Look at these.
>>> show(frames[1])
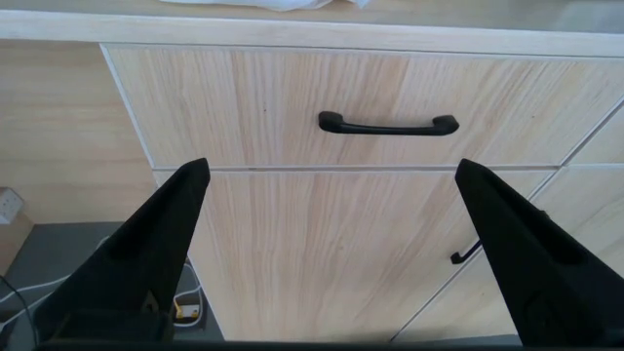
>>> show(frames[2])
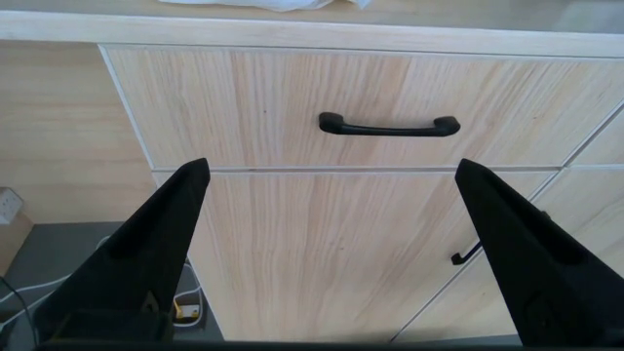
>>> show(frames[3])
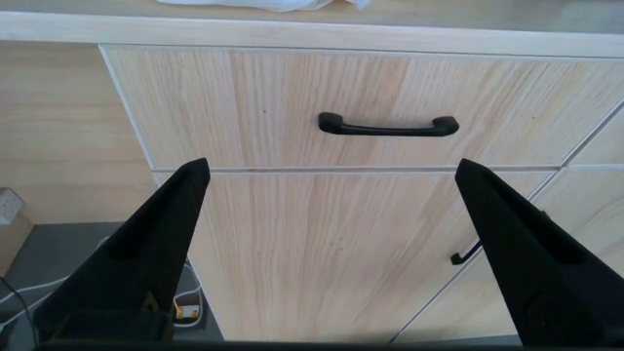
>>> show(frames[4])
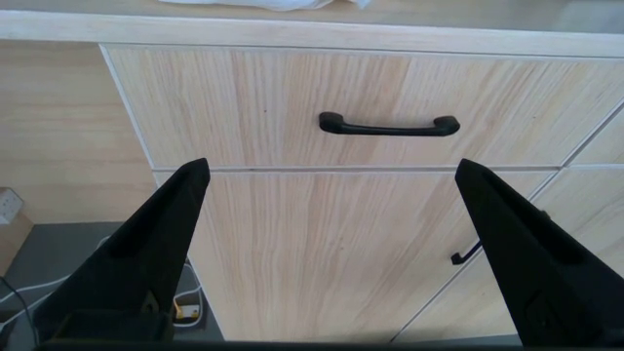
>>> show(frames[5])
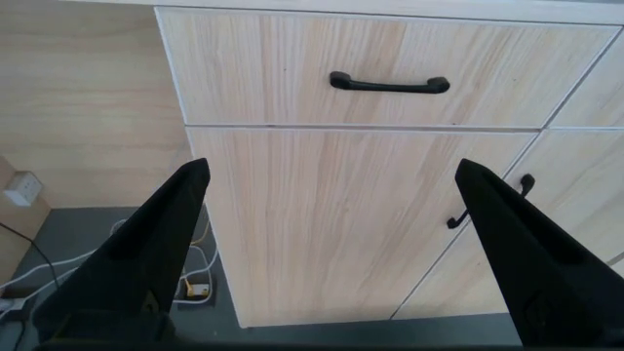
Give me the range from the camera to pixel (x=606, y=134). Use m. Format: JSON {"estimate_m": 0.44}
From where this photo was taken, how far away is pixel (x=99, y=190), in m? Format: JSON {"estimate_m": 1.10}
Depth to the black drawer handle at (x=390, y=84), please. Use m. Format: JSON {"estimate_m": 0.33}
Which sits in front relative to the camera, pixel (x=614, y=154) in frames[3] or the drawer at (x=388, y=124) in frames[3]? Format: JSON {"estimate": "drawer at (x=388, y=124) in frames[3]"}
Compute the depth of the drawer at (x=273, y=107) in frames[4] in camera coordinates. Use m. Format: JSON {"estimate_m": 0.28}
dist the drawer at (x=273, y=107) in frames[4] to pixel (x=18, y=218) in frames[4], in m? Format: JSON {"estimate_m": 1.20}
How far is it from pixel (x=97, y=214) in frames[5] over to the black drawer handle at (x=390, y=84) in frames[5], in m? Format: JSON {"estimate_m": 1.19}
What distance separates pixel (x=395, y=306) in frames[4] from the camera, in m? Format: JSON {"estimate_m": 0.67}
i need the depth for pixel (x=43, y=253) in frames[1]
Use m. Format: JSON {"estimate_m": 1.03}
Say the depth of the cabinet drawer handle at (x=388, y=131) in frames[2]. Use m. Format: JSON {"estimate_m": 0.29}
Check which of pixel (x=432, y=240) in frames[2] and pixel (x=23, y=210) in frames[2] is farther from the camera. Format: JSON {"estimate": "pixel (x=23, y=210) in frames[2]"}
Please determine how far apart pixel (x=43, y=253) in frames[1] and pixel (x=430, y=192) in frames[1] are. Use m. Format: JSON {"estimate_m": 1.23}
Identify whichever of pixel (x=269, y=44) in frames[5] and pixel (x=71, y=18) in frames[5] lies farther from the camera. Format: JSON {"estimate": "pixel (x=71, y=18) in frames[5]"}
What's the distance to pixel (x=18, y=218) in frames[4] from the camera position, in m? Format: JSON {"estimate_m": 1.03}
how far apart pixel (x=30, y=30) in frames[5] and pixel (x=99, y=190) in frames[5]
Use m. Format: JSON {"estimate_m": 0.56}
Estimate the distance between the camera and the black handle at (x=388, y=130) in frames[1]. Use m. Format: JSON {"estimate_m": 0.29}
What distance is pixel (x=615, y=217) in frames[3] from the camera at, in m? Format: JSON {"estimate_m": 0.48}
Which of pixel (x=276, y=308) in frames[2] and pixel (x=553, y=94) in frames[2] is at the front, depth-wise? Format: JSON {"estimate": "pixel (x=553, y=94) in frames[2]"}
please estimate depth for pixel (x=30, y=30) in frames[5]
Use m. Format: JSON {"estimate_m": 0.70}
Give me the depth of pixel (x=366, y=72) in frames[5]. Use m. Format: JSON {"estimate_m": 0.34}
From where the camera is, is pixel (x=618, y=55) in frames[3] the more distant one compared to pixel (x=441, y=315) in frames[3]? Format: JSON {"estimate": false}
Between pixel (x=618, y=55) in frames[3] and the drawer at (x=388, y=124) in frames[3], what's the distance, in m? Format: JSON {"estimate_m": 0.20}
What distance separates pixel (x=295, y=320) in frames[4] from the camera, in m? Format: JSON {"estimate_m": 0.69}
